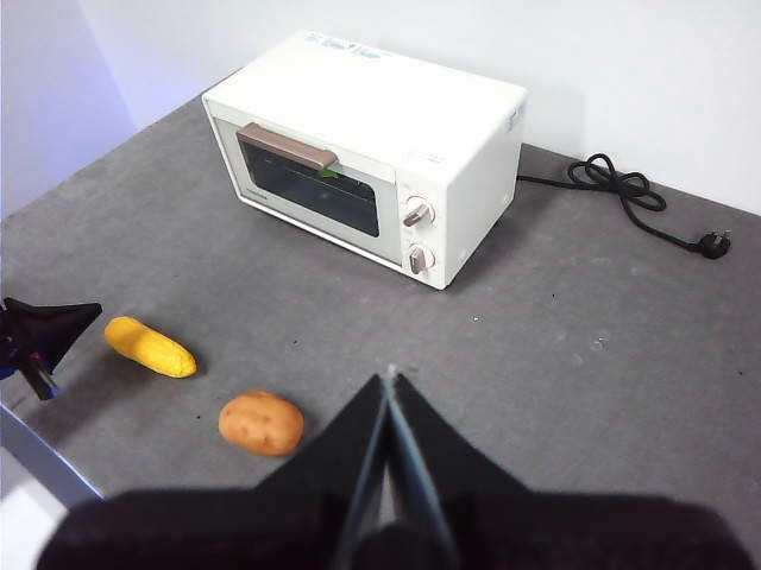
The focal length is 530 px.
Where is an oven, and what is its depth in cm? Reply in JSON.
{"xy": [381, 118], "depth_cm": 62.8}
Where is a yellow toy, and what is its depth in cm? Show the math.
Location: (149, 346)
Edge pixels: (142, 365), (160, 333)
Span in the image = √((160 − 142)² + (365 − 333)²) = 37 px
Real span ≈ 4.2 cm
Depth = focal length × real span / span in the image = 530 × 4.2 / 37 = 60.2 cm
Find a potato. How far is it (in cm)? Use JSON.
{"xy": [263, 423], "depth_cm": 54.7}
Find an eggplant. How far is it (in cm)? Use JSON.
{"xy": [326, 172], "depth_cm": 64.9}
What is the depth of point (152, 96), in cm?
142.1
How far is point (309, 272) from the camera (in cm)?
74.5
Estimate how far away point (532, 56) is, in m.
0.792
